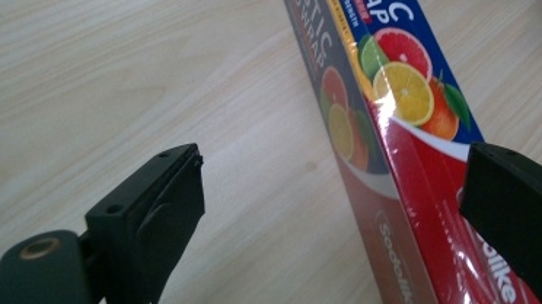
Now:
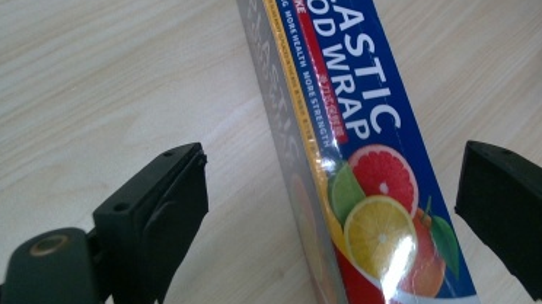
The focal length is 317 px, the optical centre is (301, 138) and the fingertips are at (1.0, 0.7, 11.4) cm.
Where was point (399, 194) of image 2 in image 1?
[416, 64]
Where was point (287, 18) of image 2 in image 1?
out of view
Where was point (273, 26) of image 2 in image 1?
out of view
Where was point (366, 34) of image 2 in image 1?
out of view
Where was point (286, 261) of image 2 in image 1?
[318, 155]
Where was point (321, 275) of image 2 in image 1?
[351, 152]
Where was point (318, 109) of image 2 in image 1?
[347, 0]
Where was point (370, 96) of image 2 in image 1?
out of view
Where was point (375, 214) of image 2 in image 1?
[397, 74]
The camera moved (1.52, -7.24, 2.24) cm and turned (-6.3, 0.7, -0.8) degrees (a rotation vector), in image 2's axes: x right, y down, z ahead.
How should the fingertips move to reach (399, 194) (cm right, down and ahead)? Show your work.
Match in image 1: (416, 64)
Lens distortion: small
Without the rotation = (416, 64) rotated by (6.3, -0.7, 0.8) degrees = (417, 28)
Parallax in y = 28 - 194 = -166 px
Pixels from centre = 28 - 138 = -110 px
Depth = (focal length * move down - pixels from centre * move ahead) / parallax = (317 * (-7.24) - (-110) * 2.24) / (-166) = (-2295.08 - (-246.4)) / (-166) = -2048.68 / (-166) = 12.3 cm
Right of the camera = (x - centre x) * depth / focal length = (399 - 301) * 12.3 / 317 = 3.8 cm
Down from the camera = (y - centre y) * depth / focal length = (194 - 138) * 12.3 / 317 = 2.2 cm
From the fingertips = (right, down, depth) - fingertips = (3.8, 2.2, 12.3) - (1.0, 0.7, 11.4) = (2.8, 1.5, 0.9) cm
Would closing now pinch that exact spot? maybe
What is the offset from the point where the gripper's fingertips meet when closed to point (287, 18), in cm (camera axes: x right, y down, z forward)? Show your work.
Match in image 1: out of view, so can't triangulate
Depth by eye ~ 13.2 cm
Right of the camera = (x - centre x) * depth / focal length = (287 - 301) * 13.2 / 317 = -0.6 cm
Down from the camera = (y - centre y) * depth / focal length = (18 - 138) * 13.2 / 317 = -5.0 cm
From the fingertips = (right, down, depth) - fingertips = (-0.6, -5.0, 13.2) - (1.0, 0.7, 11.4) = (-1.6, -5.7, 1.8) cm
Would closing now pinch that exact spot? no
